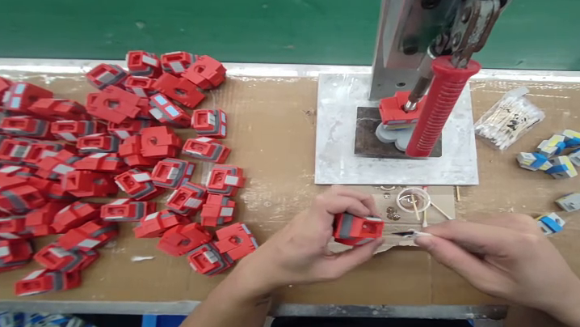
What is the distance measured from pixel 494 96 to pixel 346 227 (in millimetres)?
322

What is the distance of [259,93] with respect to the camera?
0.378m

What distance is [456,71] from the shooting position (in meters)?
0.121

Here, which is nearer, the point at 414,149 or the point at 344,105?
the point at 414,149

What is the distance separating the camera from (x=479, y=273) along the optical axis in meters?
0.132

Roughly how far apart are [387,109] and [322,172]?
124mm

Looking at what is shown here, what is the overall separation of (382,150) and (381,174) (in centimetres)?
4.1

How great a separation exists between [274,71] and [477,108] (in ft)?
0.945

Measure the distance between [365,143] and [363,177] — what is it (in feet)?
0.177

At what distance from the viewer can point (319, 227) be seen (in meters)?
0.172

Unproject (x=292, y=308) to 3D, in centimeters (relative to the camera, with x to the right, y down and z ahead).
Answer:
(0.2, 23.2, 29.1)

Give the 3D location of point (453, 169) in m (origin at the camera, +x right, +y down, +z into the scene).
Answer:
(0.196, 0.008, 0.271)

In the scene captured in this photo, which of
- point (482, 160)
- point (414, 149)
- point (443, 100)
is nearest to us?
point (443, 100)

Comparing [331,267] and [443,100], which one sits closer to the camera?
[443,100]

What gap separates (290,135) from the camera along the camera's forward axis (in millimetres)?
349

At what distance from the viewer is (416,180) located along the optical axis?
27.8 cm

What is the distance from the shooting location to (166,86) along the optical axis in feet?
1.183

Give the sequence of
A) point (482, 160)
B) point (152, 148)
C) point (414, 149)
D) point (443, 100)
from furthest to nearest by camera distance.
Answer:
point (152, 148)
point (482, 160)
point (414, 149)
point (443, 100)

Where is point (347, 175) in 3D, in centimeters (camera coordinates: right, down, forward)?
(6.9, 1.9, 29.8)

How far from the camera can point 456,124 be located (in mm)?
287

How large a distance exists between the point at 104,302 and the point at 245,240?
20.5cm

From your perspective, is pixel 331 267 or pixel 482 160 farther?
pixel 482 160

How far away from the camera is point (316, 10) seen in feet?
1.340
